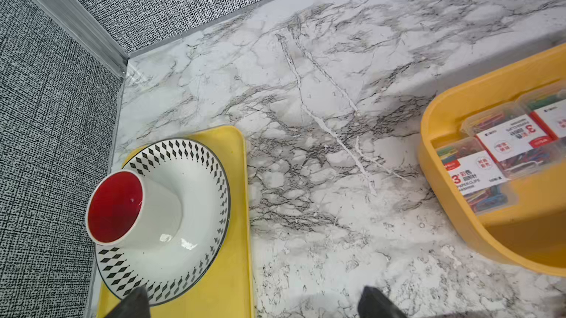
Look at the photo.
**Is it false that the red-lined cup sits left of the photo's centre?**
no

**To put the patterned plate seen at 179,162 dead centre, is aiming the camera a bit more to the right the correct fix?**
no

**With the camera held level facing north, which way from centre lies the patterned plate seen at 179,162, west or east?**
west

